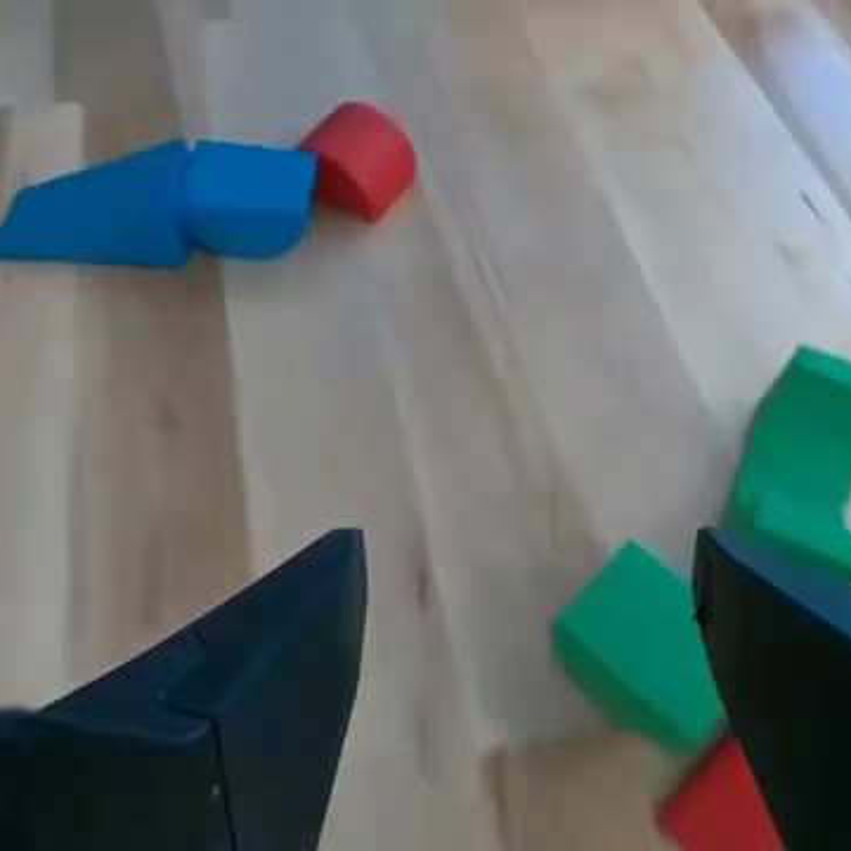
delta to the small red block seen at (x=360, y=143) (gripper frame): 5 centimeters to the left, 6 centimeters up, 17 centimeters forward
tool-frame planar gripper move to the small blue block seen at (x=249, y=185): 8 centimeters to the left, 4 centimeters up
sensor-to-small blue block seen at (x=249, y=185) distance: 23 centimeters
